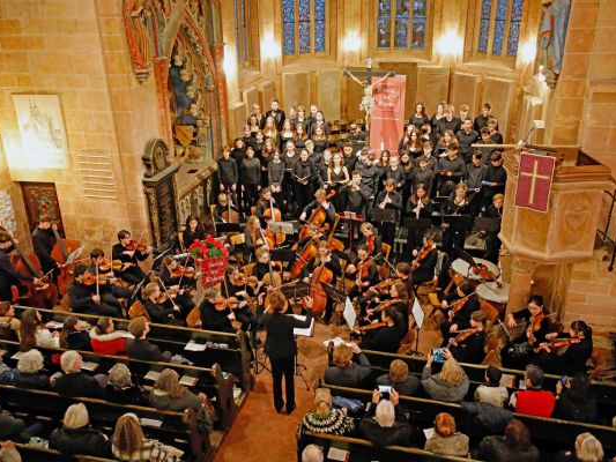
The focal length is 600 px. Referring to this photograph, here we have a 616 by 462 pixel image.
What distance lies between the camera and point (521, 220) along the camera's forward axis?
24.5ft

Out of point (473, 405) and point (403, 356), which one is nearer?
point (473, 405)

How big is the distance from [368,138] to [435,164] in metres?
4.14

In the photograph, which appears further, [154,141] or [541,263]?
[154,141]

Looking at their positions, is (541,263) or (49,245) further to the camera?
(49,245)

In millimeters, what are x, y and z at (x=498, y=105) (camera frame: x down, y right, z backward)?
(-3299, 5015, -15734)

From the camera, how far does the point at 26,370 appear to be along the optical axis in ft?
20.4

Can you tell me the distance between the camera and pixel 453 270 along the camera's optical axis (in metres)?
9.06

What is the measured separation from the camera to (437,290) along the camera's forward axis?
9.11 metres

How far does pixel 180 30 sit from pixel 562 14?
23.9ft

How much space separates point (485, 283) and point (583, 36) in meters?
3.58

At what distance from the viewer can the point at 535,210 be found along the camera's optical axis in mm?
7253

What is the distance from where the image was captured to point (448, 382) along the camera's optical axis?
6.02m

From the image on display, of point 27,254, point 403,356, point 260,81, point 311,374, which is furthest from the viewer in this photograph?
point 260,81

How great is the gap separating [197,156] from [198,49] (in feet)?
7.73

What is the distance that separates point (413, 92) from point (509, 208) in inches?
430

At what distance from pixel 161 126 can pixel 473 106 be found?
941 cm

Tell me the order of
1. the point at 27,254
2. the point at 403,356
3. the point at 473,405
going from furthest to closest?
the point at 27,254 > the point at 403,356 > the point at 473,405

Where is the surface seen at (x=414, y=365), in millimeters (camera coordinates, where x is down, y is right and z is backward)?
(1577, 1246, -6998)

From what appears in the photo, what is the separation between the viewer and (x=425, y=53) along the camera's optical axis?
58.3 ft

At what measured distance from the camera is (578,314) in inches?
310

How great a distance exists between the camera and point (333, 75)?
18.3 metres

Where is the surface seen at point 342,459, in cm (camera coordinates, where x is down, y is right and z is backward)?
(213, 32, -557)
